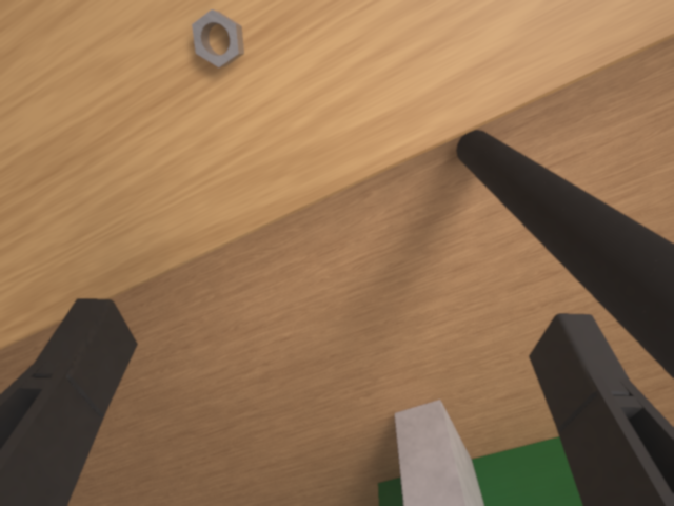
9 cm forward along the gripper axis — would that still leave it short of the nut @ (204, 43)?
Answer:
yes
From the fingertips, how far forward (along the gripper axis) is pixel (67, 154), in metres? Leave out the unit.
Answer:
0.124
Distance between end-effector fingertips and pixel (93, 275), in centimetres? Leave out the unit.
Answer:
20.5
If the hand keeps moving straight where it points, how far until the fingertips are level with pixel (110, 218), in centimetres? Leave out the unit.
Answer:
11.3
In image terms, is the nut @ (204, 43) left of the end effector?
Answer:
yes
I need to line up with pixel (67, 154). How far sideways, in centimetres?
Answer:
14.5 left
